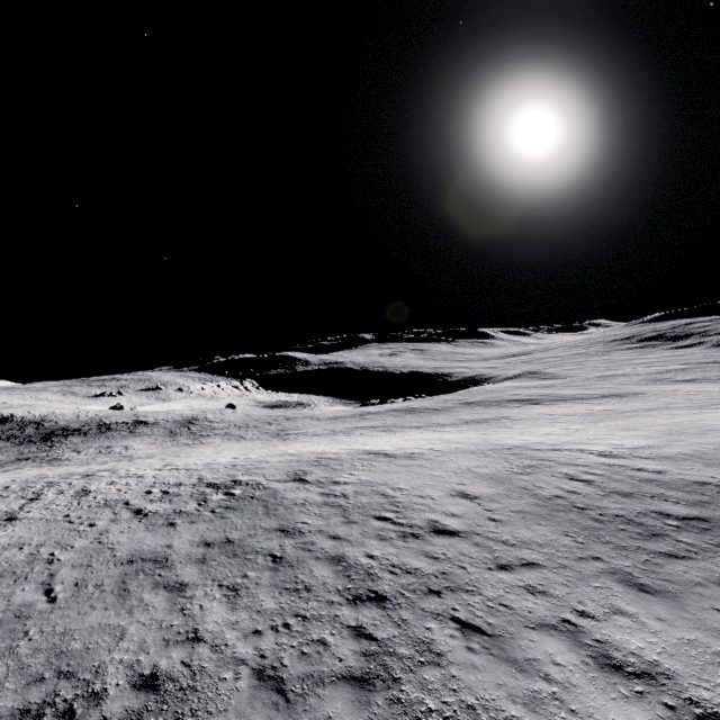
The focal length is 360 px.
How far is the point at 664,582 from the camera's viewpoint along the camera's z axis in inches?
326

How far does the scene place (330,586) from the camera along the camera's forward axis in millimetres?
9203

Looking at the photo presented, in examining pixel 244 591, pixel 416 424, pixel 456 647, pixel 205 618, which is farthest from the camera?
pixel 416 424

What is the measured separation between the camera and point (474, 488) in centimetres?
1473

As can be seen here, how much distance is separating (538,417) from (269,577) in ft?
117

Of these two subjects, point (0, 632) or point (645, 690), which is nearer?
point (645, 690)

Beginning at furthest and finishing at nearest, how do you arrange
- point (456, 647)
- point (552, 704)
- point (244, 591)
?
1. point (244, 591)
2. point (456, 647)
3. point (552, 704)

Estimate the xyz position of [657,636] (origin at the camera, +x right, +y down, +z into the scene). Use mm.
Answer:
(5673, 5265, 6863)

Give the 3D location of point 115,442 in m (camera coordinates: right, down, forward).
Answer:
(-34.88, 11.79, 51.31)

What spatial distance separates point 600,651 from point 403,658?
3.62 metres

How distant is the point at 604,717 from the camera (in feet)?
18.1

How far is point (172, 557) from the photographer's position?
36.8 ft

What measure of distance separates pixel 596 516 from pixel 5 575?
18.3m

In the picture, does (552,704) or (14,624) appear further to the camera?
(14,624)

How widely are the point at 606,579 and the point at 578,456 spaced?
10.9 meters

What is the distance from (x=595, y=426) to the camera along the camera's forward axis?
89.5 feet

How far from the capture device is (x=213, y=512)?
47.4 ft

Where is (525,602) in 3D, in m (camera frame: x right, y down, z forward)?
(3.71, 5.42, 8.05)

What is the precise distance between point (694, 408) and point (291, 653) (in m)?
39.4

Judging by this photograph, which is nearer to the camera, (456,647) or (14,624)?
(456,647)

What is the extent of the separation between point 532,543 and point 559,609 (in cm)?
264

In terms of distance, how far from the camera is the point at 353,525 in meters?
12.3

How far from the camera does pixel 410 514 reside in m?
12.8
